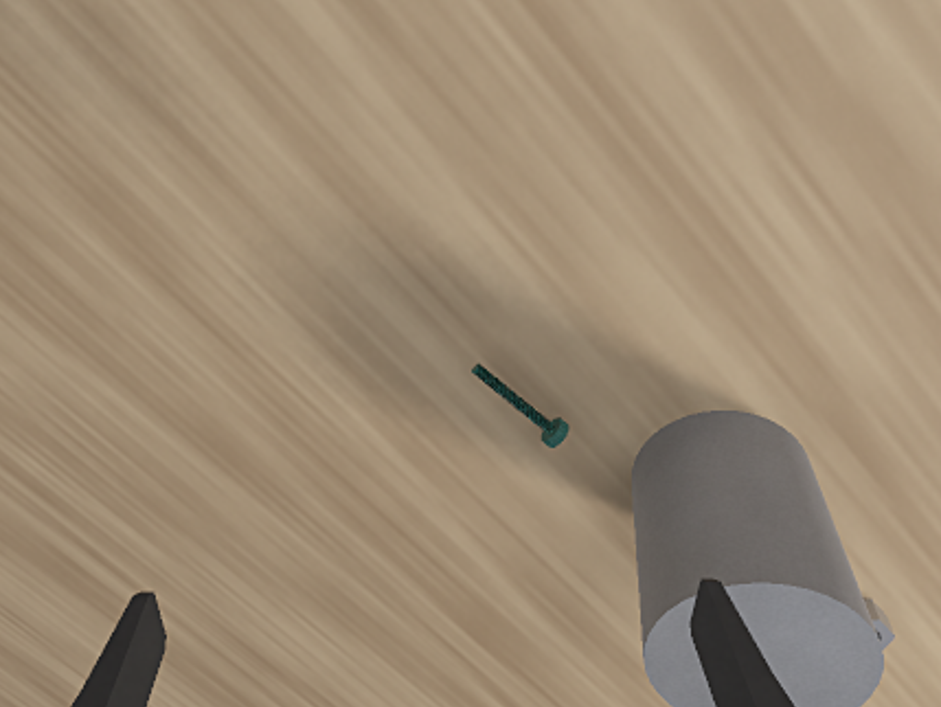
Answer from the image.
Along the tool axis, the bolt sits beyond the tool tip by 6.6 centimetres.
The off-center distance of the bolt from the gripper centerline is 2.9 centimetres right.
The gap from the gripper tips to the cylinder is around 6.5 centimetres.
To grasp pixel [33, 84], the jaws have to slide left.
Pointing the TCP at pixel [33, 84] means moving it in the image up.
